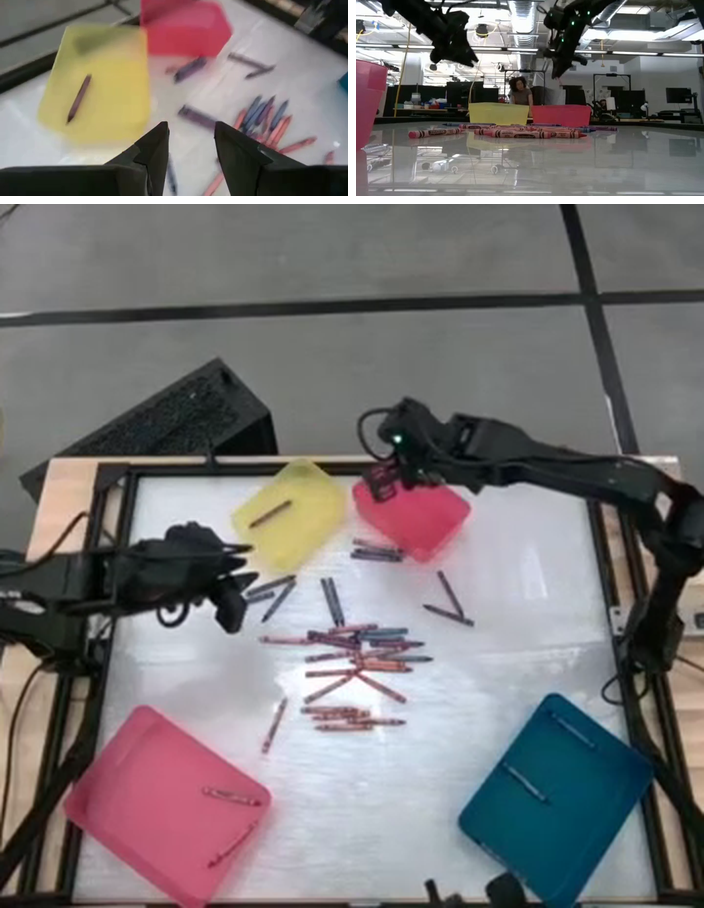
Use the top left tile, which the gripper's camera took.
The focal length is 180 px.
### Depth check: which is nearer the camera, the spot at pixel 148,55 or the yellow tray located at 98,81?
the yellow tray located at 98,81

### Could you check if the spot at pixel 270,15 is closer to the camera than 300 mm? Yes or no?
no

### Of the spot at pixel 248,75 and the spot at pixel 186,125, which has the smaller depth?
the spot at pixel 186,125

### depth from camera for the spot at pixel 277,79
Measure in mm.
around 408 mm

### How much distance separates the camera from the spot at pixel 190,107 in mm?
around 319 mm

### depth from camera for the spot at pixel 258,57
Measure in mm.
around 445 mm

